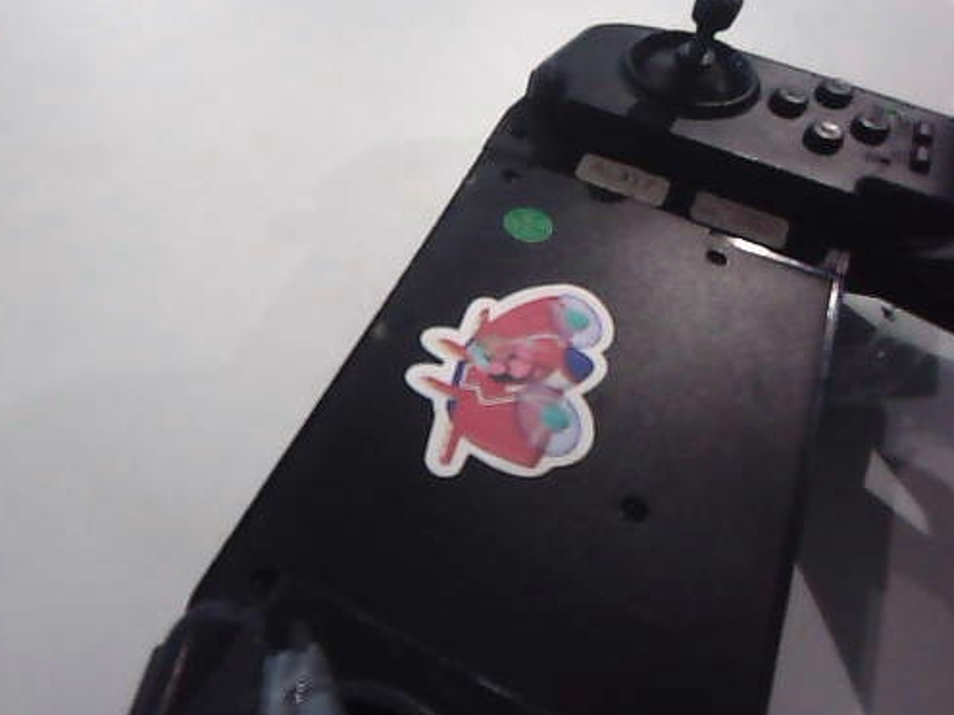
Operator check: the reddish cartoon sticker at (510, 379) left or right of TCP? Right
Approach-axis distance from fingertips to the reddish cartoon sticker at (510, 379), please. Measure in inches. 2.6 in
